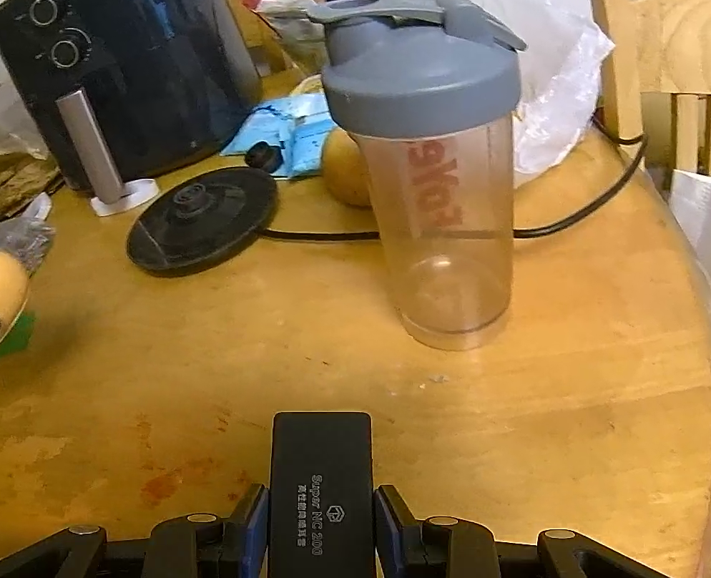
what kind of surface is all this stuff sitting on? it's a worn, light wooden table with some reddish stains on it.
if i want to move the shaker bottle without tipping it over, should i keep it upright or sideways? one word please upright
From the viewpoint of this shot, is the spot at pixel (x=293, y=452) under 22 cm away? yes
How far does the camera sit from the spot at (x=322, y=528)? ~11.3 cm
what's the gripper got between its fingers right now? a small black rectangular box-shaped device
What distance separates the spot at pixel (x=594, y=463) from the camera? ~25.0 cm
